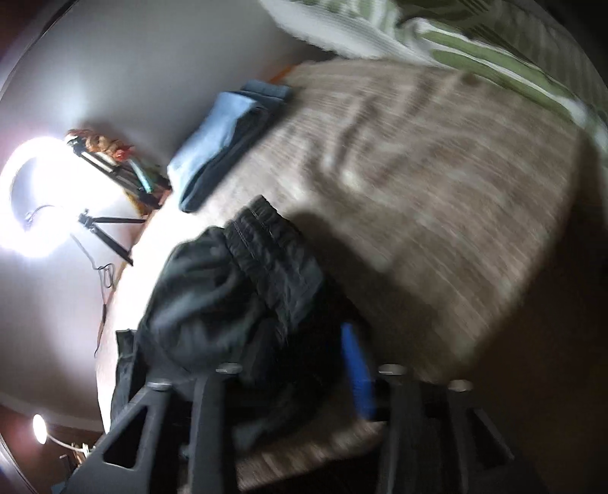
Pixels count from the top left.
Out of the spot at (298,377) and the spot at (126,143), which one is the farther away?
the spot at (126,143)
Out of the spot at (295,225) and the spot at (458,318), which one is the farther away?
the spot at (295,225)
Out of the spot at (437,129) and the spot at (323,441), which one is the farther away?
the spot at (437,129)
Can you tell how far the spot at (449,221) is from the camera, in centimetres?
13.8 centimetres
If you measured straight from the spot at (295,225) to the spot at (323,441) with a ruler, what would you get, in centimetres?
17.9 centimetres
If you measured straight from the spot at (126,143) to the spot at (458,318) with a ruler, what would you get, in centimetres?
66.5 centimetres
Distance between the spot at (437,129) and the spot at (449,221) please
Measure in centimetres.
10.1 centimetres
